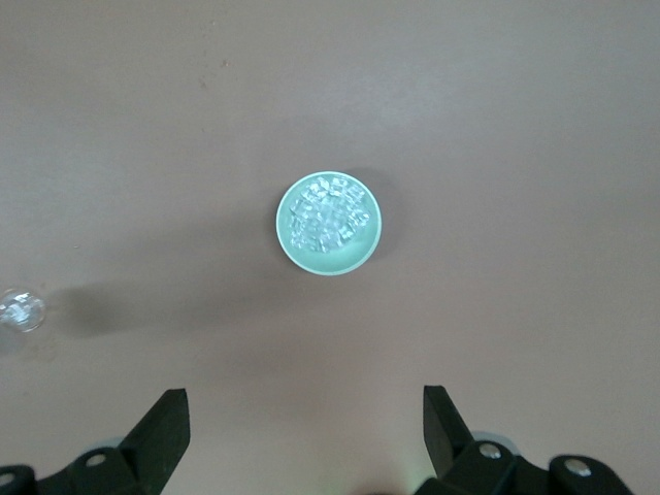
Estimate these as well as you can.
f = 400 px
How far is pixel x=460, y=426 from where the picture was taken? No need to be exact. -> Pixel x=460, y=426 sits about 12 centimetres away.
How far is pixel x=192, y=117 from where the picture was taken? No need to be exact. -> Pixel x=192, y=117 sits about 53 centimetres away.
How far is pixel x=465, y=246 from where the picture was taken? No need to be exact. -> Pixel x=465, y=246 sits about 57 centimetres away.
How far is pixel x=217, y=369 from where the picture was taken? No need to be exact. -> Pixel x=217, y=369 sits about 62 centimetres away.
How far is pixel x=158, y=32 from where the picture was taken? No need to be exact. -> Pixel x=158, y=32 sits about 51 centimetres away.
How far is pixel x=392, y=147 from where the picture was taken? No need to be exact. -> Pixel x=392, y=147 sits about 54 centimetres away.
